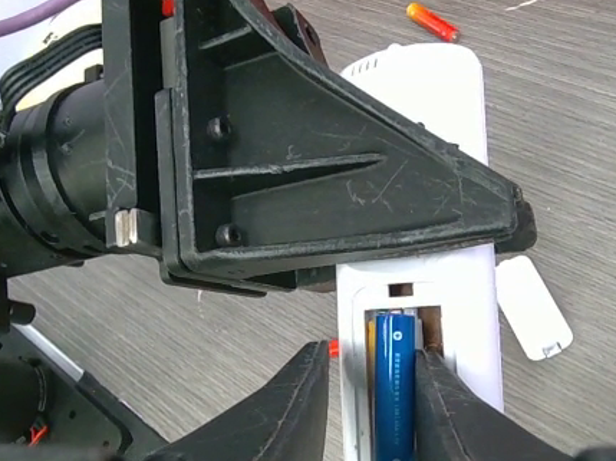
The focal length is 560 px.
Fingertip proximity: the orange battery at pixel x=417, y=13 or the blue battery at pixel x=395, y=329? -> blue battery
